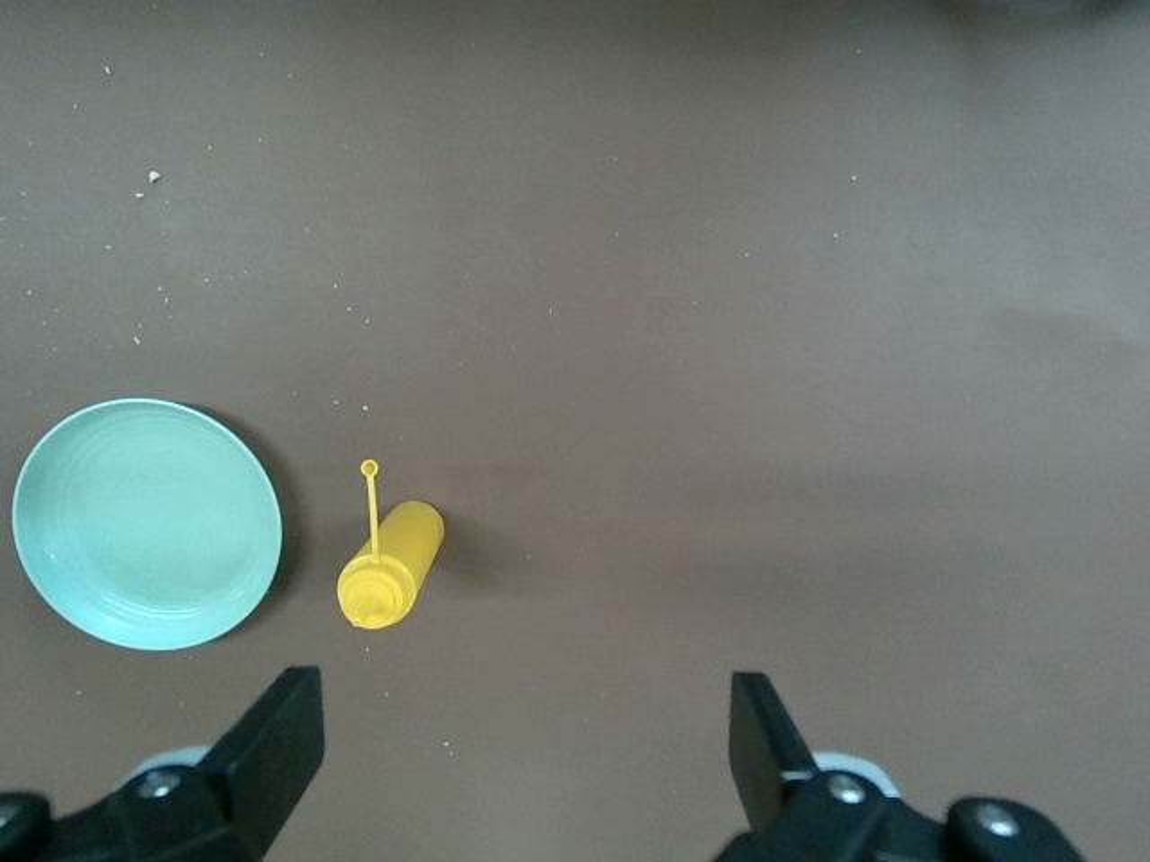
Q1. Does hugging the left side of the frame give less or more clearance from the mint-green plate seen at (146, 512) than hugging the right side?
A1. less

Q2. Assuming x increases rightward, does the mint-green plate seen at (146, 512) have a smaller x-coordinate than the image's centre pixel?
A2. yes

